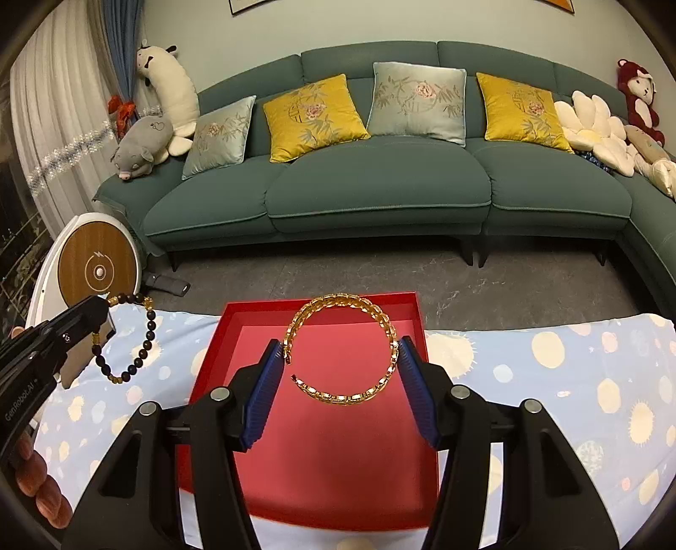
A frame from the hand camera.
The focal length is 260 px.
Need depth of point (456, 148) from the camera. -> Around 76.6 cm.
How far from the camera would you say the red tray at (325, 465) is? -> Around 19.9 cm.
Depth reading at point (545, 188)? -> Around 56.9 cm.
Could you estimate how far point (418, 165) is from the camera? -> Around 71.4 cm.
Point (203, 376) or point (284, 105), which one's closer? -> Point (203, 376).
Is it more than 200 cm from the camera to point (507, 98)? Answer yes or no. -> No.
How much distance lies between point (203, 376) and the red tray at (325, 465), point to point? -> Around 15.8 cm.
